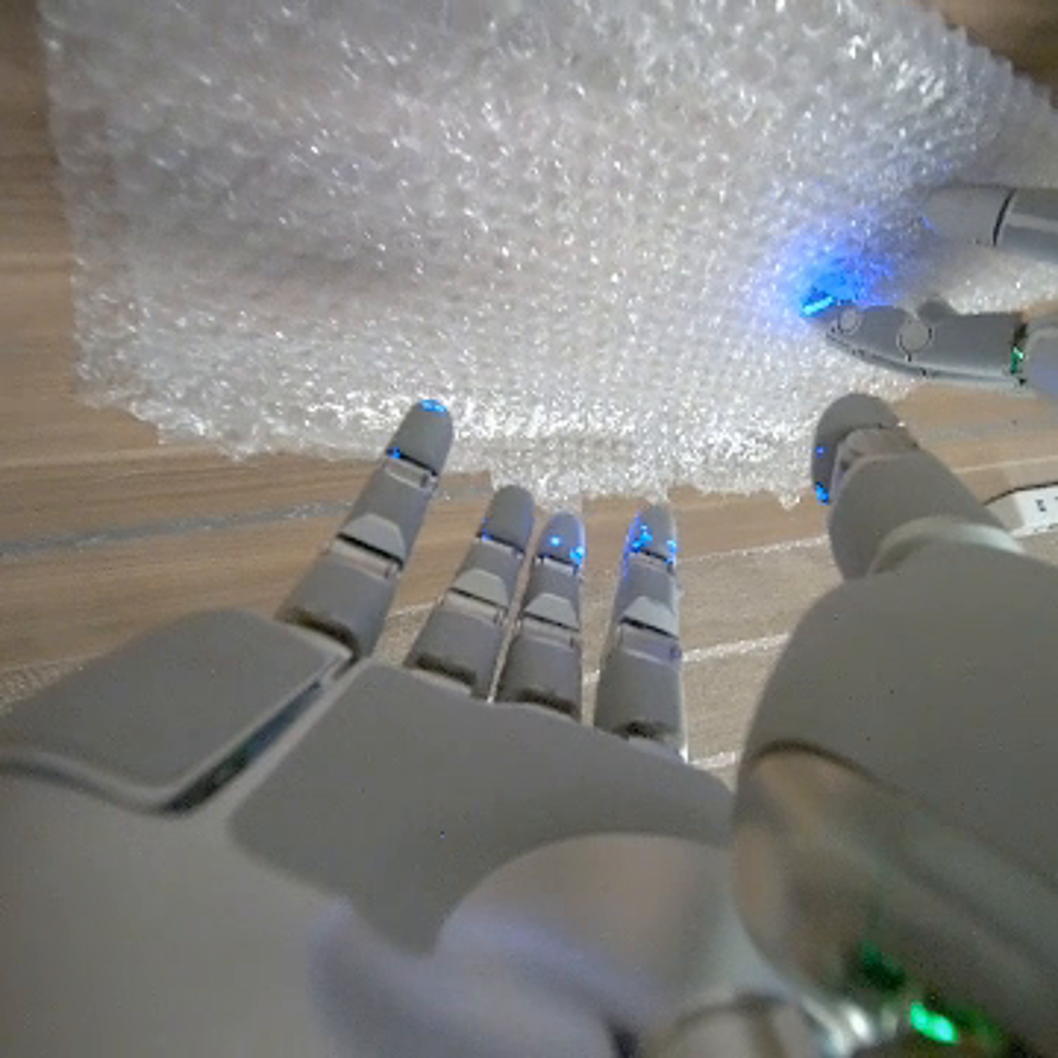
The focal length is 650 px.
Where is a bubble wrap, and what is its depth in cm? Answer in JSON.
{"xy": [506, 207], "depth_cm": 21.0}
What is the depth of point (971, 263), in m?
0.296
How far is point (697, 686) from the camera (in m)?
0.732
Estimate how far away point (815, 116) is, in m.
0.204
